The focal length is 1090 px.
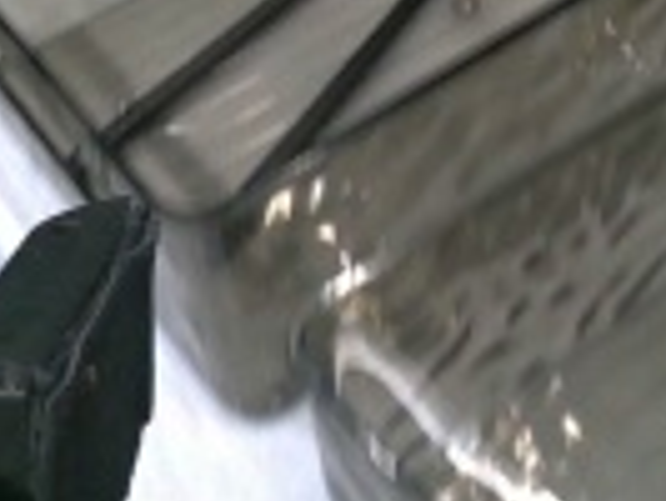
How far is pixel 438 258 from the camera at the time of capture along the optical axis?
0.185m

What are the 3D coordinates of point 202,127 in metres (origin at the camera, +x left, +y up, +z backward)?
(0.036, 0.034, -0.302)

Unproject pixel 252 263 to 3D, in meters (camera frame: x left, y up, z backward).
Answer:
(0.015, -0.002, -0.200)

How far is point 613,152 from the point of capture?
0.649ft

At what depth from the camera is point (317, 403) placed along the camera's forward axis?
167 millimetres

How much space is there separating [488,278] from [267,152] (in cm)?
10.9

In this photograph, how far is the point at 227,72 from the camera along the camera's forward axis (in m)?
0.314

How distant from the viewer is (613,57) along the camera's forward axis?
9.06 inches

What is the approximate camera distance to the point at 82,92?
0.314 meters

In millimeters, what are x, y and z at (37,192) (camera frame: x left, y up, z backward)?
(80, 16, -294)

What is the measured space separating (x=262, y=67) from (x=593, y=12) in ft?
0.403

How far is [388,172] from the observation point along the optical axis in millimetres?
207

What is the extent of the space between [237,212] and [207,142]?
115mm

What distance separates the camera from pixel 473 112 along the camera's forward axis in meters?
0.210

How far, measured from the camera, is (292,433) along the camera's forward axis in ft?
0.805
